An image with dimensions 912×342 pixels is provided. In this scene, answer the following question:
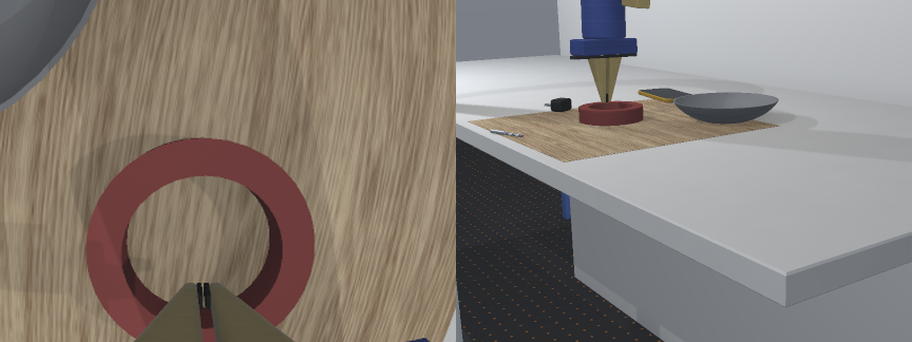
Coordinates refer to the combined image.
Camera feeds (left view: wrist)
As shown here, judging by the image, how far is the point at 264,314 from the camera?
0.173 metres

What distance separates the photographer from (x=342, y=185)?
19.9 centimetres

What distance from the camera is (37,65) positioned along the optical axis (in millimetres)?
146

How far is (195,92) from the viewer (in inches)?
7.14

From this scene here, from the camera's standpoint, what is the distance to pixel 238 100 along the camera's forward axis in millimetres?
185

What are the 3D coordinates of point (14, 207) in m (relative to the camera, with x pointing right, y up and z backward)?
(-0.114, -0.019, -0.171)

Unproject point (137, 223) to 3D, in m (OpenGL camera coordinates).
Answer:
(-0.046, -0.027, -0.183)

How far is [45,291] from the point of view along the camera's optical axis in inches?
7.01

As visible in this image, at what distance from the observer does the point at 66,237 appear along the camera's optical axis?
17.8cm

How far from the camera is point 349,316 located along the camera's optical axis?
0.209m

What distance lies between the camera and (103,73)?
0.173 meters
